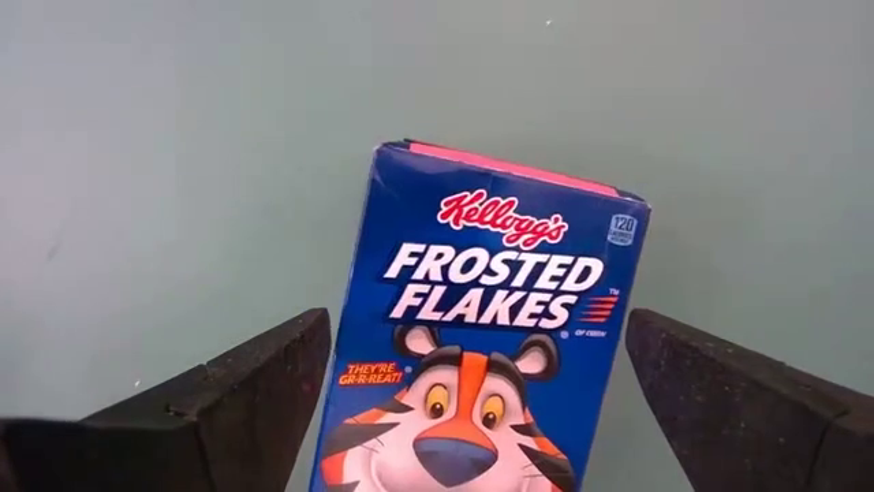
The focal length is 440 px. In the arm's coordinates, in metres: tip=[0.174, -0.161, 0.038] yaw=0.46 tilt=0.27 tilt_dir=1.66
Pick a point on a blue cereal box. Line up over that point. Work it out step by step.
Blue cereal box: pixel (499, 248)
Where the gripper would land: (481, 328)
Offset right in the image ≈ 0.004 m
Offset up in the image ≈ 0.019 m
Image right, in the arm's axes = (cos(yaw), sin(yaw)) = (cos(0.46), sin(0.46)) = (0.896, 0.444)
Image up, in the arm's axes = (-sin(yaw), cos(yaw)) = (-0.444, 0.896)
Move = offset right * image right + offset up * image up = 0.004 * (0.896, 0.444) + 0.019 * (-0.444, 0.896) = (-0.005, 0.019) m
Goal = tip + move = (0.174, -0.161) + (-0.005, 0.019) = (0.169, -0.142) m
Length of the move = sqrt((-0.005)^2 + 0.019^2) = 0.01965 m
Lined up already (within 0.02 m)? 0.01965 < 0.02, so yes
